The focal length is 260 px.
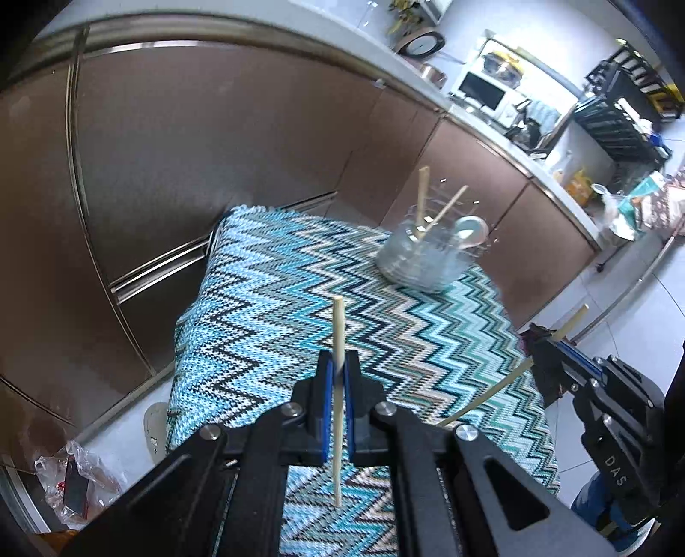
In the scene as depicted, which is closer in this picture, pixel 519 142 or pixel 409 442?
pixel 409 442

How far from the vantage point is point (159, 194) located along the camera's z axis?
0.259 m

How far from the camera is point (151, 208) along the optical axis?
0.860ft

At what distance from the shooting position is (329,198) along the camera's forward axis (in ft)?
2.172

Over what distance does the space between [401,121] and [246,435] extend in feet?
2.651

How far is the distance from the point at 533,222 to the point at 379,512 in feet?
3.733

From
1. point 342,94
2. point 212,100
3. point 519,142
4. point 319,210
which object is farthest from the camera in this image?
point 519,142

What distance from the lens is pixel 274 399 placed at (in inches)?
9.57

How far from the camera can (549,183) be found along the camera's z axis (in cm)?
73.8

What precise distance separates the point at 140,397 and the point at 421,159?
1.338 meters

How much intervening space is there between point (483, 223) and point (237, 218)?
0.392 meters

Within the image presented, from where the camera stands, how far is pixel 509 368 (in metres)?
0.402

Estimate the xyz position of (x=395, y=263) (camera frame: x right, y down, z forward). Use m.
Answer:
(0.087, -0.039, 0.402)

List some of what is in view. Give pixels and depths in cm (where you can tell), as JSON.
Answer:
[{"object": "plastic bag", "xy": [72, 484]}, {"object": "zigzag-patterned cloth", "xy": [265, 308], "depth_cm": 30.8}, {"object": "wooden chopstick", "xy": [338, 325], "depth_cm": 11.7}]

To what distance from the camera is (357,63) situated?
0.335 m

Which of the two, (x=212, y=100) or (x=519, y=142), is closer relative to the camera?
(x=212, y=100)

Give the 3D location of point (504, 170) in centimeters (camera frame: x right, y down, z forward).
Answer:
(67.0, -48.0, 83.7)

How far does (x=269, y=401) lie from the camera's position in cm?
24.0
